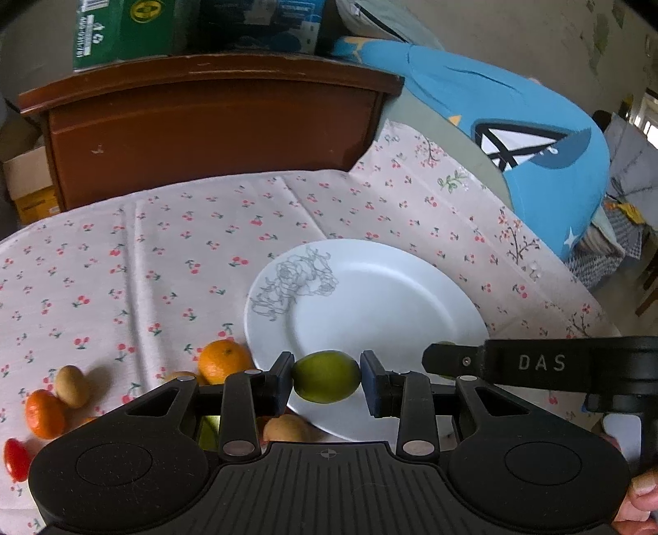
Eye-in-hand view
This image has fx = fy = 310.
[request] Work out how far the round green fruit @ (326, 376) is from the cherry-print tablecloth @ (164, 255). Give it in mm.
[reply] It's about 210 mm.
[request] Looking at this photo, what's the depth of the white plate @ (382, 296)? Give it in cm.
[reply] That's 27.4 cm.
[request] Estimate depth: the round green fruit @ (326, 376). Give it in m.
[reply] Roughly 0.135 m from the viewpoint.
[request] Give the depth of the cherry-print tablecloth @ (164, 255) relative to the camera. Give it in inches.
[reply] 10.2 in or so.
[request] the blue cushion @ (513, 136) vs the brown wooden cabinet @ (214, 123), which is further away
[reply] I think the brown wooden cabinet.
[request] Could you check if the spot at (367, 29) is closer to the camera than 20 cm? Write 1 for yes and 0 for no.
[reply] 0
